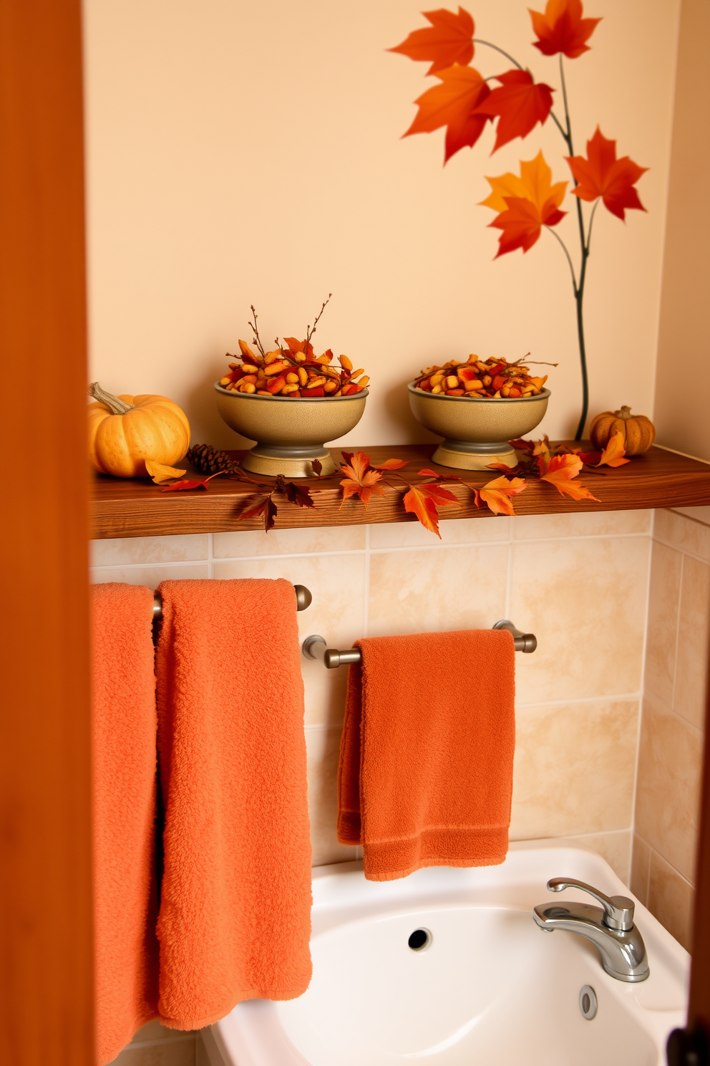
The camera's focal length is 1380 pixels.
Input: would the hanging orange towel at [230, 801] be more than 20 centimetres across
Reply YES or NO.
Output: NO.
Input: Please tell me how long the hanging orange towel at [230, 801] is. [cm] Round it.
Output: 48 centimetres.
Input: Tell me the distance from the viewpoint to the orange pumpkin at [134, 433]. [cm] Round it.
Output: 151 centimetres.
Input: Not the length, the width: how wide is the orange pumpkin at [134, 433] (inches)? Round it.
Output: 4 inches.
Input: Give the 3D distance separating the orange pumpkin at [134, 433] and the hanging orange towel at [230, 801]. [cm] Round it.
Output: 44 centimetres.
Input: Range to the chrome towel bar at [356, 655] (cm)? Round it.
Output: 169 centimetres.
